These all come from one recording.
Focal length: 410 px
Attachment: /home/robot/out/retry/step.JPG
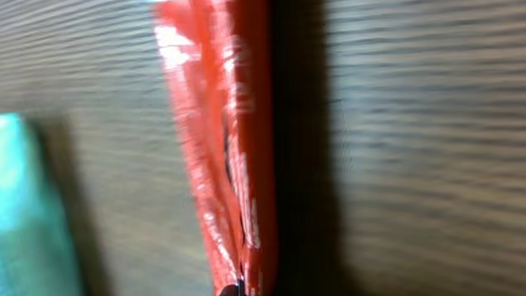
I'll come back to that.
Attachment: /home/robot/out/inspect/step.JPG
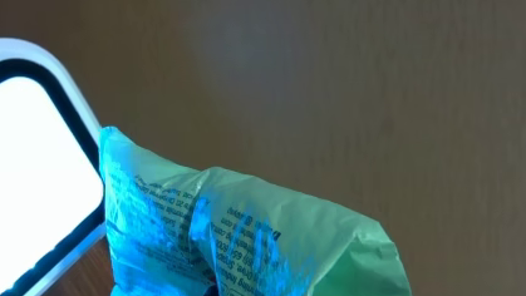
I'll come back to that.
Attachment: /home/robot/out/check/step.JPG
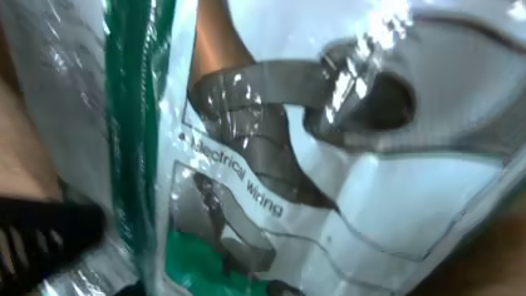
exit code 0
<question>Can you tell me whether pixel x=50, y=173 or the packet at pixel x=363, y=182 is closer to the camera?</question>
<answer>The packet at pixel x=363, y=182.</answer>
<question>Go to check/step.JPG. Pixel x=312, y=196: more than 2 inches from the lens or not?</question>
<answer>Yep.</answer>
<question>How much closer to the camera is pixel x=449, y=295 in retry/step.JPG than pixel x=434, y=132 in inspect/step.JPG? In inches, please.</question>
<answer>4.5 inches.</answer>
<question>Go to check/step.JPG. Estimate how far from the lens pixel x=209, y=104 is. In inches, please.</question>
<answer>3.4 inches.</answer>
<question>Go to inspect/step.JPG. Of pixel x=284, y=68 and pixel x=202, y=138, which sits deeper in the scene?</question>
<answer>Pixel x=202, y=138.</answer>
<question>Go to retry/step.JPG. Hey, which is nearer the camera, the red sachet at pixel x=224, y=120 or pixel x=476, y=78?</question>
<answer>Pixel x=476, y=78.</answer>
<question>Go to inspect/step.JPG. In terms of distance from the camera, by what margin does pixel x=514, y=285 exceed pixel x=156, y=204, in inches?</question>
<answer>4.8 inches.</answer>
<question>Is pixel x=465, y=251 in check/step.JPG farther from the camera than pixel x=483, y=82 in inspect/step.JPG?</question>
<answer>Nope.</answer>
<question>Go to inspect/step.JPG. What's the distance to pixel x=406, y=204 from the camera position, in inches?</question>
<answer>8.4 inches.</answer>
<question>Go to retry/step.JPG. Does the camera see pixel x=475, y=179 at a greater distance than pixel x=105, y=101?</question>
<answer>Nope.</answer>
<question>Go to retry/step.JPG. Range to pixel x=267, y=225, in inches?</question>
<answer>3.4 inches.</answer>
